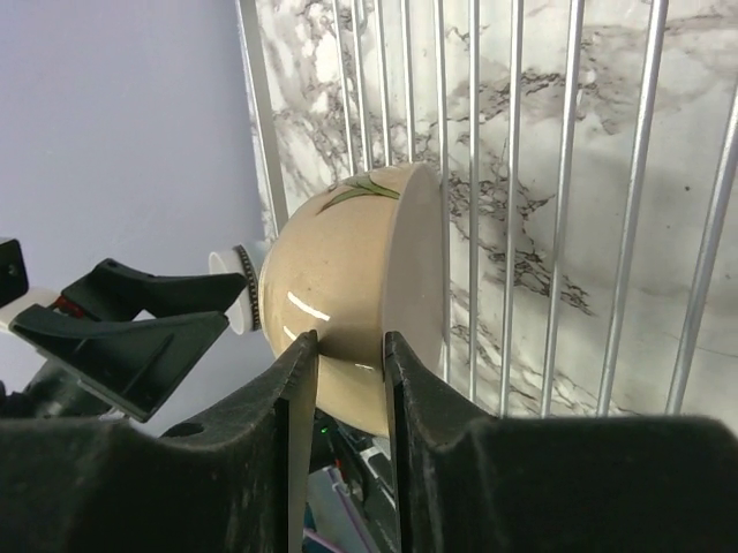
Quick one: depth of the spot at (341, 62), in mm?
about 352 mm
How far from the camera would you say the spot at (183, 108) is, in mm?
about 618 mm
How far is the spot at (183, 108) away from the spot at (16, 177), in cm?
about 22.5 cm
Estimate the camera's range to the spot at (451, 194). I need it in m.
about 0.280 m
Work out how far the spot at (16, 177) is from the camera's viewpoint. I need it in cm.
about 56.6 cm
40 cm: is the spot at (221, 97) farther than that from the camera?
yes
